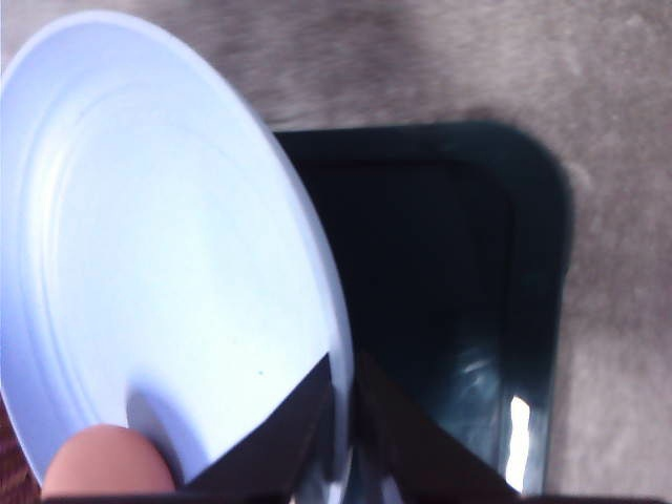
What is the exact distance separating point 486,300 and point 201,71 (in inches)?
3.51

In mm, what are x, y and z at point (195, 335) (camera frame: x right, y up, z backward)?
(-52, -30, -166)

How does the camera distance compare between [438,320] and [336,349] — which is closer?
[336,349]

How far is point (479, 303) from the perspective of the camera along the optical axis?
127 millimetres

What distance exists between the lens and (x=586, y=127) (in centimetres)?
11.3

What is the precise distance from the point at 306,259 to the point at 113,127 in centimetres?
11.1

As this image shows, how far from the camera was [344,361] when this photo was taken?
9.9 centimetres

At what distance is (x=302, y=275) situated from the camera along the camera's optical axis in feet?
0.413

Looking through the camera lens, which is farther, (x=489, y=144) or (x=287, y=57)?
(x=287, y=57)

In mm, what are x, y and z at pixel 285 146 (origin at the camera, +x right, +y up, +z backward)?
(-19, 34, -154)

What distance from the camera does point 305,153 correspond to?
0.494 feet

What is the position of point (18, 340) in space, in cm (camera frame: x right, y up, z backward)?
(-14.6, -4.0, -21.3)

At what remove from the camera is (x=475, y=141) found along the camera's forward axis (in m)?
0.119

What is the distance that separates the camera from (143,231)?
0.175 m

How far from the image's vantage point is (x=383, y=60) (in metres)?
0.138

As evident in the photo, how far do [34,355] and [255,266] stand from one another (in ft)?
0.465

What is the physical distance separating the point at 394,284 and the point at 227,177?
0.058 m

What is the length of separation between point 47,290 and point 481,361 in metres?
0.191

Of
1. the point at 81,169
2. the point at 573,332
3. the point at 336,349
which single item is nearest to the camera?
the point at 336,349

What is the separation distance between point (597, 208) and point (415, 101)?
0.181 feet

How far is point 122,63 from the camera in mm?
145

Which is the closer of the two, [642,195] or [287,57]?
[642,195]

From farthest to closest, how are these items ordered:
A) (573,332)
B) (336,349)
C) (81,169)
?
(81,169)
(573,332)
(336,349)
